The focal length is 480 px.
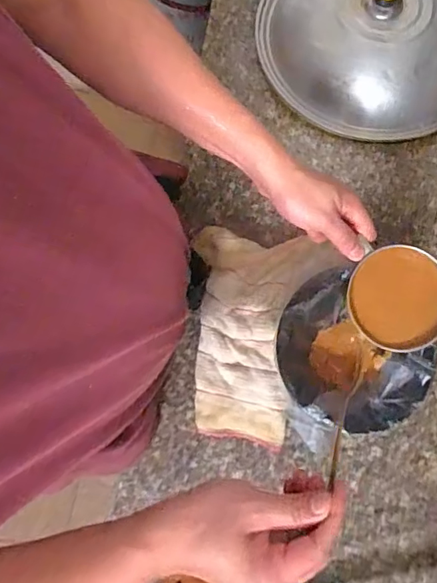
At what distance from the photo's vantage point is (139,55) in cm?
39.8

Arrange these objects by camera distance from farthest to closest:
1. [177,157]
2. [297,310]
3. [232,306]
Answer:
[177,157] > [232,306] > [297,310]

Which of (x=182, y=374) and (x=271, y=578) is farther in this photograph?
(x=182, y=374)

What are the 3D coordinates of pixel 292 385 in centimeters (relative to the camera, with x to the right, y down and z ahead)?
(9.2, 10.1, 59.7)

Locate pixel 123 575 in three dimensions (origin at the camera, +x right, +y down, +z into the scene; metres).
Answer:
(-0.059, 0.190, 0.420)

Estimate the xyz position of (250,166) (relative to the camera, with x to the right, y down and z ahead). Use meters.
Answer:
(0.032, -0.124, 0.458)

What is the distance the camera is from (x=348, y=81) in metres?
0.640

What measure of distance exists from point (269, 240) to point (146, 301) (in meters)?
0.307

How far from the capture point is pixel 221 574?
0.412 m

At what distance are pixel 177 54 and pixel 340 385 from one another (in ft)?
1.413

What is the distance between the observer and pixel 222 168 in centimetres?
72.4

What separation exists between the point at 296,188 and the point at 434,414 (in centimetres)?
37.0

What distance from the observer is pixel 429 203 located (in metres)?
0.657

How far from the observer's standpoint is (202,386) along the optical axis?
668 mm

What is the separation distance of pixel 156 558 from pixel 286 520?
0.097 metres

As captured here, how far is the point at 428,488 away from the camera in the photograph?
0.621 m

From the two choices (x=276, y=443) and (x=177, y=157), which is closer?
(x=276, y=443)

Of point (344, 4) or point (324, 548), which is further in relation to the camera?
point (344, 4)

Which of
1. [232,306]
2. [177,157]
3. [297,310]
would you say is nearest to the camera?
[297,310]

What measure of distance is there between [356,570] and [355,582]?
0.011 m

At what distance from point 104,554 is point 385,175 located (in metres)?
0.543

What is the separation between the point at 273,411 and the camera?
0.646 metres

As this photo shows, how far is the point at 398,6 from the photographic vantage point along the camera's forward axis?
603mm
